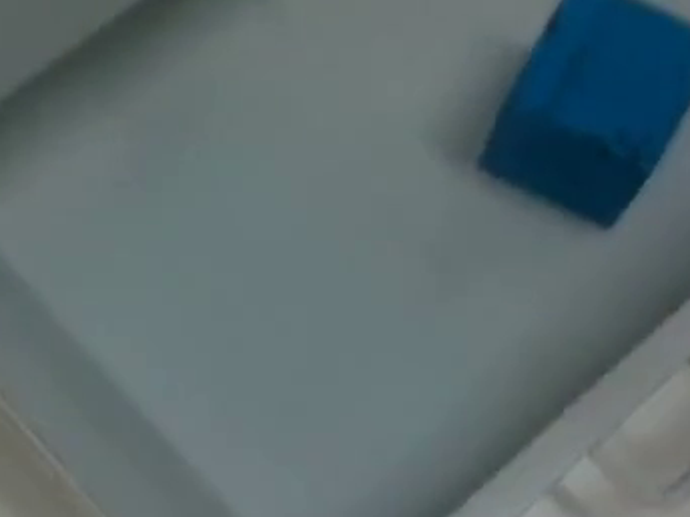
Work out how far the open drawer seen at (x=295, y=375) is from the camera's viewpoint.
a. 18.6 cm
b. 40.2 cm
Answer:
b. 40.2 cm
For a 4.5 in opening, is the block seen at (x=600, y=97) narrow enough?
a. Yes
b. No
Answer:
a. Yes
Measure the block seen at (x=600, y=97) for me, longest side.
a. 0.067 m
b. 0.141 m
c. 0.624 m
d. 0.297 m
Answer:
a. 0.067 m
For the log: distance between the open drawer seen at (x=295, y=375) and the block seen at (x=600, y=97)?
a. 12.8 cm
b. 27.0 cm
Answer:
a. 12.8 cm
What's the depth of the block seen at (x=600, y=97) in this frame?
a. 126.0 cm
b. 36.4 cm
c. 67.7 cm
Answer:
b. 36.4 cm
